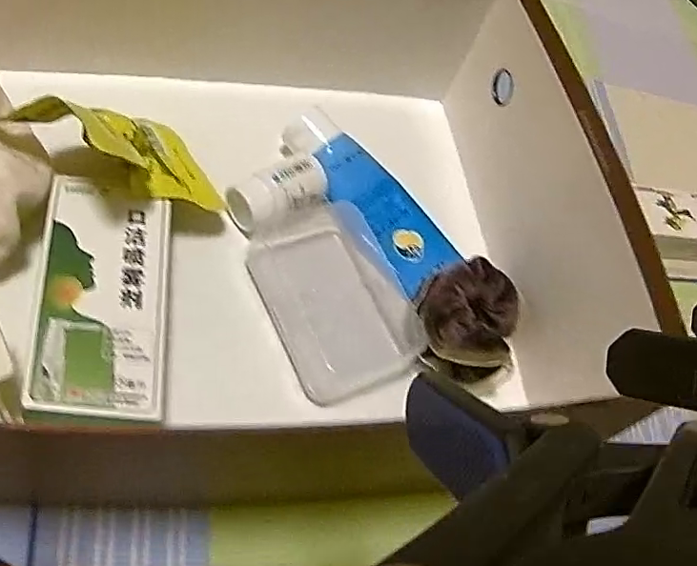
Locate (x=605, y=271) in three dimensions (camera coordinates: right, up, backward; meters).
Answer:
(0.115, 0.003, -0.302)

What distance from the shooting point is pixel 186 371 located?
312mm

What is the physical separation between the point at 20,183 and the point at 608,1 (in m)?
0.550

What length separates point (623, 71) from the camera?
54.5cm

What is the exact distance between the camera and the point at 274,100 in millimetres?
407

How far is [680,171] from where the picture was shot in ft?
1.651

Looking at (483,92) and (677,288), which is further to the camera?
(677,288)

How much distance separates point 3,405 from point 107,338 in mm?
51

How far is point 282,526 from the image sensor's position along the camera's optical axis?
0.954ft

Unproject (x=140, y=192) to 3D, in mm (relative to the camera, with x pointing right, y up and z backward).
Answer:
(-94, 41, -310)

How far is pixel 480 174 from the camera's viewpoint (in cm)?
40.8

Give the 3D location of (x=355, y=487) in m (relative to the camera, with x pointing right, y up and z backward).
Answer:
(0.005, -0.083, -0.281)

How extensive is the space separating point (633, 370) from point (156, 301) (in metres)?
0.190

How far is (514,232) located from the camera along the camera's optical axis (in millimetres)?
375

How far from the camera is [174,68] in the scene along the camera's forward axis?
382 millimetres

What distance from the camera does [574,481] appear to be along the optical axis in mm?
82

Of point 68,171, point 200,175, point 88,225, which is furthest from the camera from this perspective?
point 200,175

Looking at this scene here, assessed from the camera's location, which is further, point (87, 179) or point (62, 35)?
point (62, 35)

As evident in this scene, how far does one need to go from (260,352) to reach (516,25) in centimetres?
21.9

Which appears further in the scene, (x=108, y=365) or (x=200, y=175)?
(x=200, y=175)

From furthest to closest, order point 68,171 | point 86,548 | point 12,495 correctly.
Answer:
point 68,171 → point 86,548 → point 12,495

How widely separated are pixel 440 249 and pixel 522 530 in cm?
31.2

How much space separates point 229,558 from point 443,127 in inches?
11.32
